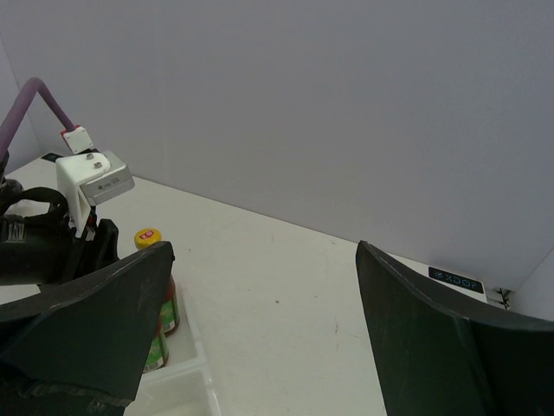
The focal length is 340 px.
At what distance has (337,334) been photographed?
0.570 metres

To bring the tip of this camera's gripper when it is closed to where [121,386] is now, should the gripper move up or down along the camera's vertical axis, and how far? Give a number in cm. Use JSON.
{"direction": "down", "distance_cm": 3.7}

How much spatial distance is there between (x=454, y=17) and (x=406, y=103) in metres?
0.134

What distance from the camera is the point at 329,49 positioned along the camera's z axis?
0.554 m

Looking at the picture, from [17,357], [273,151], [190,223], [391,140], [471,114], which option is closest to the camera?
[17,357]

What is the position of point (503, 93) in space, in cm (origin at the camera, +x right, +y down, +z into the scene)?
(34.7, -18.4, 51.4)

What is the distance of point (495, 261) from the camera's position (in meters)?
0.680

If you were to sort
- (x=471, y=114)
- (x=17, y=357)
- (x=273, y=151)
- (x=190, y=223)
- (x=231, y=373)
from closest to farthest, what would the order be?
(x=17, y=357) < (x=231, y=373) < (x=471, y=114) < (x=273, y=151) < (x=190, y=223)

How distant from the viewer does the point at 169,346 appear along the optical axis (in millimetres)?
518

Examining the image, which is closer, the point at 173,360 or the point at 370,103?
the point at 173,360

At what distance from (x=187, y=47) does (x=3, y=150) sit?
46.3 cm

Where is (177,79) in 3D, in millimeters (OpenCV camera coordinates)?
(-196, -265, 667)

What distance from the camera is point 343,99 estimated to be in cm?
59.2

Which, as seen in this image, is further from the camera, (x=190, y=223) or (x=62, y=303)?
(x=190, y=223)

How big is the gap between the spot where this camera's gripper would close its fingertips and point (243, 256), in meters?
0.544

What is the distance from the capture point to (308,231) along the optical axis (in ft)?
2.511

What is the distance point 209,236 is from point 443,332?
0.670m

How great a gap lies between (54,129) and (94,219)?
0.695m

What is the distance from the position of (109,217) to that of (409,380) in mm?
750

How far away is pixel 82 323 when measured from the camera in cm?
8.3

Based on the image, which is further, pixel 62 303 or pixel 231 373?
pixel 231 373

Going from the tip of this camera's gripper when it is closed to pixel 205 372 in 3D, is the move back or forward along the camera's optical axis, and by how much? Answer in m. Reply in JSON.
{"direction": "forward", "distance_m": 0.269}

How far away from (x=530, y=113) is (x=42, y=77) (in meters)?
0.969

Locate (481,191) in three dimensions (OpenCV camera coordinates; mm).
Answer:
(371, -39, 609)

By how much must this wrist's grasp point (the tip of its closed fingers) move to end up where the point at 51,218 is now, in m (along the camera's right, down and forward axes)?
(-0.194, -0.012, 0.148)

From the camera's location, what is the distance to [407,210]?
2.214 feet

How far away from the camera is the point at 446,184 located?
2.039 ft
